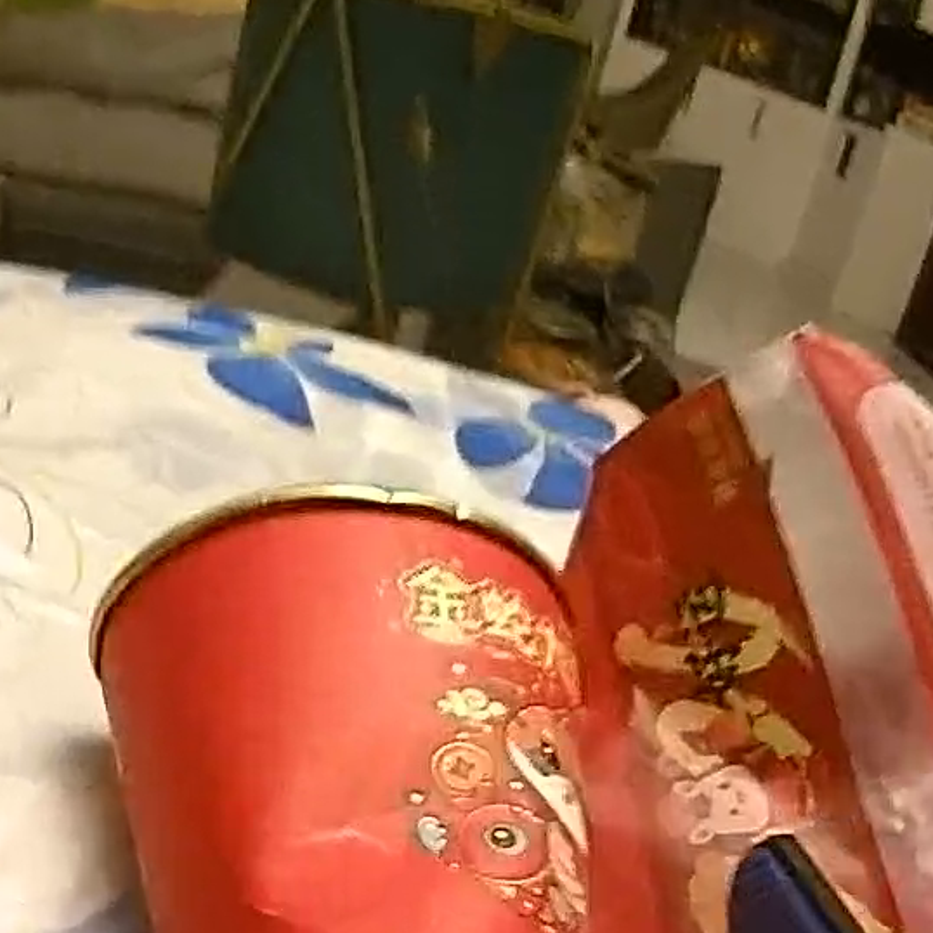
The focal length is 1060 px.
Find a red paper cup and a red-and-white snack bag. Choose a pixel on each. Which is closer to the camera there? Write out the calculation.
Red paper cup: pixel (340, 678), depth ≈ 13.7 cm
Red-and-white snack bag: pixel (841, 639), depth ≈ 16.3 cm
Compare the depths: 13.7 < 16.3
Answer: red paper cup
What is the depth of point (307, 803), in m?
0.12
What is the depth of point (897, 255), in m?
3.67
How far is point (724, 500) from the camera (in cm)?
18.3
